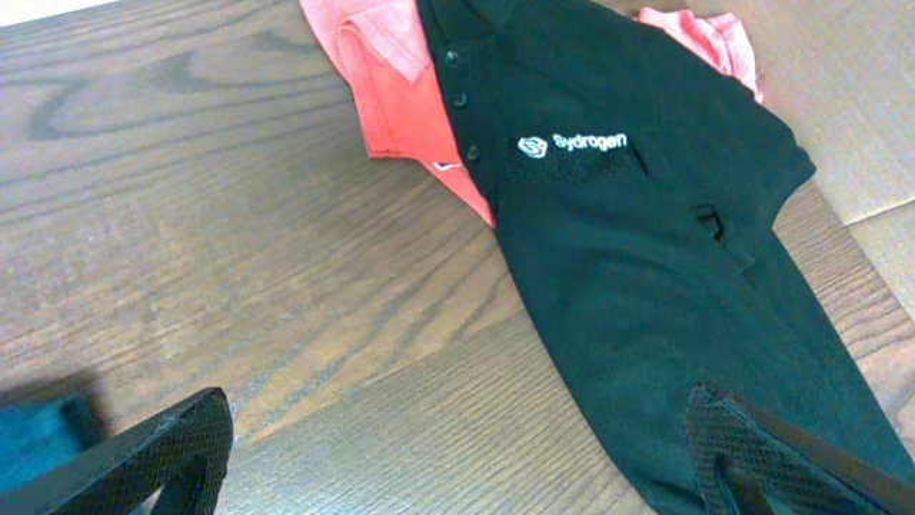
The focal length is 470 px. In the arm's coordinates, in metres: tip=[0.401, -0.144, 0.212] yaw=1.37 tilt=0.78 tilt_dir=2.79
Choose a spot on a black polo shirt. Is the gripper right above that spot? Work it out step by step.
Black polo shirt: at (636, 169)
Spot straight below the gripper: (405, 422)
Gap right in the picture ~ 0.169 m
Gap up in the picture ~ 0.184 m
Picture right, in the arm's axes = (cos(yaw), sin(yaw)) = (cos(1.37), sin(1.37)) = (0.199, 0.980)
Picture up, in the arm's axes = (-sin(yaw), cos(yaw)) = (-0.980, 0.199)
Move = gap right * picture right + gap up * picture up = 0.169 * (0.199, 0.980) + 0.184 * (-0.980, 0.199) = (-0.147, 0.202) m
Goal = tip + move = (0.401, -0.144) + (-0.147, 0.202) = (0.254, 0.058) m
Length of the move = sqrt((-0.147)**2 + 0.202**2) = 0.250 m
Lined up (within 0.02 m)? 0.250 >= 0.02, so no
